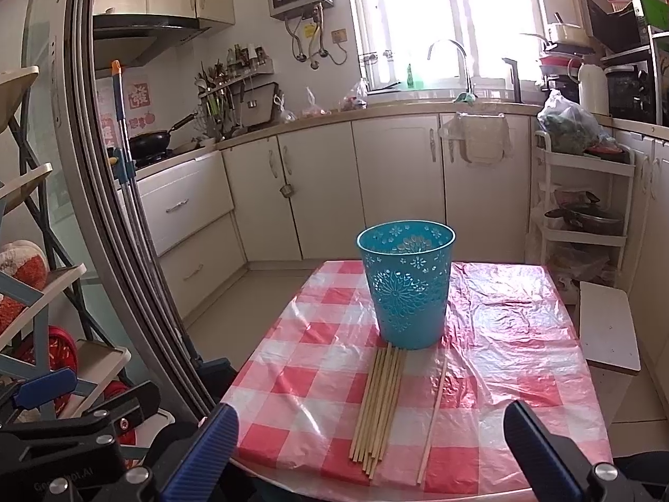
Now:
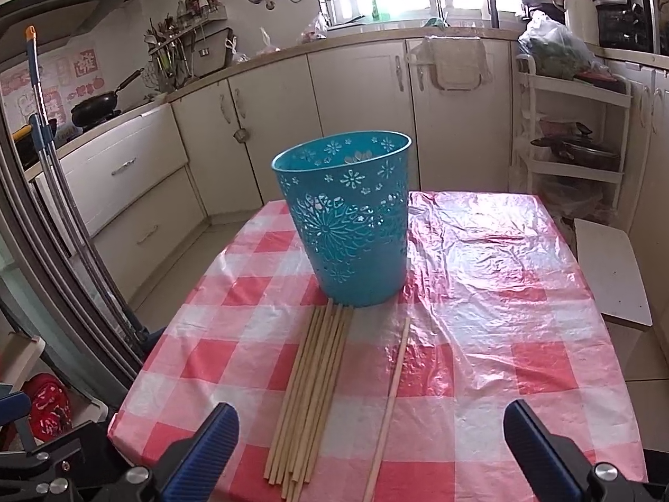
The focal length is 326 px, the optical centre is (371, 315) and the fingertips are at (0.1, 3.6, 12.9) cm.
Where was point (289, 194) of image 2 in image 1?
[371, 267]
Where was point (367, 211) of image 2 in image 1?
[425, 284]
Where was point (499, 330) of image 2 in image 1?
[509, 368]
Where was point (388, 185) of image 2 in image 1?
[439, 267]
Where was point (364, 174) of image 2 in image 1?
[426, 259]
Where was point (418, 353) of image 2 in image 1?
[453, 382]
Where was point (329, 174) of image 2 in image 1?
[404, 258]
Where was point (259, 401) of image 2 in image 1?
[341, 410]
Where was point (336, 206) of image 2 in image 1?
[405, 279]
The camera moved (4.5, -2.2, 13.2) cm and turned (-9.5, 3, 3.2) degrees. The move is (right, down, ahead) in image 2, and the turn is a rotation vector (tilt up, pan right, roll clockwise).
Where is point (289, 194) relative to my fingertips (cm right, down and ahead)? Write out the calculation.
Same point in image 1: (371, 267)
Lens distortion: too large to triangulate
Depth by eye ≈ 26.5 cm
Right of the camera ≈ -7.2 cm
Down from the camera ≈ -10.6 cm
Offset = (right, down, depth) - fingertips = (-7.2, -10.6, 26.5) - (0.1, 3.6, 12.9) = (-7.3, -14.2, 13.6) cm
Is that point where the fingertips would close? no
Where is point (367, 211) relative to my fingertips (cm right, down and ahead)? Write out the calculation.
Same point in image 1: (425, 284)
Lens distortion: small
Corrected for the turn = (425, 284) rotated by (9.5, -3, -3.2) degrees = (406, 226)
Disparity in x = 406 - 367 = 39 px
Pixels from centre = 406 - 371 = 35 px
Depth = (focal length × move right - pixels from centre × move ahead) / disparity = (326 × 4.5 - 35 × 13.2) / 39 = (1467 - 462) / 39 = 1005 / 39 = 25.8 cm
Right of the camera ≈ -0.3 cm
Down from the camera ≈ -8.5 cm
Offset = (right, down, depth) - fingertips = (-0.3, -8.5, 25.8) - (0.1, 3.6, 12.9) = (-0.4, -12.1, 12.9) cm
Is that point where the fingertips would close? no
